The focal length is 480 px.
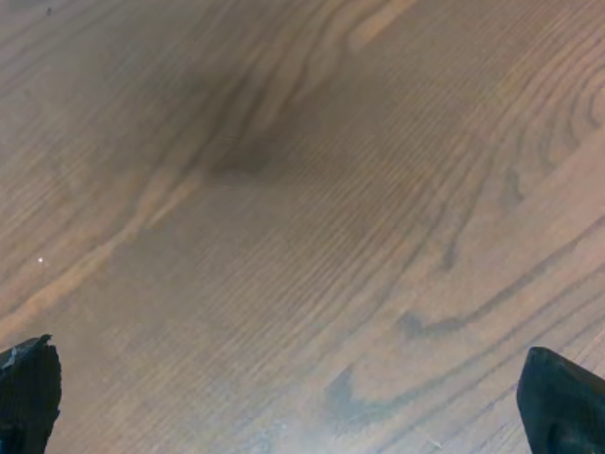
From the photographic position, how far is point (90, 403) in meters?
0.348

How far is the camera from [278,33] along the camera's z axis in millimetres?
412

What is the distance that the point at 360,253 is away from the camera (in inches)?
14.28

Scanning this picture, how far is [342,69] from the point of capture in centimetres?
40.0

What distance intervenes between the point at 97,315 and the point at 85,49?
0.241m

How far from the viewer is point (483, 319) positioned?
347mm

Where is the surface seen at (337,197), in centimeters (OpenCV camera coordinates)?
(2.7, -2.3, 37.4)

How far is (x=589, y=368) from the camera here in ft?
1.103

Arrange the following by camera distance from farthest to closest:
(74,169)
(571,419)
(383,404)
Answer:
(74,169) → (383,404) → (571,419)

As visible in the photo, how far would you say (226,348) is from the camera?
352 mm

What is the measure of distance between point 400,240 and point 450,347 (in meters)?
0.084

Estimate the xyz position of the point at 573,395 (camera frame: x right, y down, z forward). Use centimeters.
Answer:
(4.5, 2.8, 8.1)

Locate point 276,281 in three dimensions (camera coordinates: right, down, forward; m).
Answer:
(-0.020, 0.041, 0.361)

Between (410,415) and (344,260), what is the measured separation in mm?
116

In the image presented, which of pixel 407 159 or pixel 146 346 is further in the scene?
pixel 407 159

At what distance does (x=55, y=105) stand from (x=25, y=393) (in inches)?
15.42

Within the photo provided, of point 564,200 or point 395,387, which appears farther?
point 564,200

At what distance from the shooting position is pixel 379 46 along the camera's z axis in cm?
40.3

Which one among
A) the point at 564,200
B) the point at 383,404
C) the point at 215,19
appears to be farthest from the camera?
the point at 215,19

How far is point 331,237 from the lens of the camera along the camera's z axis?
14.44 inches

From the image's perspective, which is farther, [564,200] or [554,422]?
[564,200]

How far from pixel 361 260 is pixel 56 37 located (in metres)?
0.345

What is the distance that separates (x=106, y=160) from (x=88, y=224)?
0.055 metres
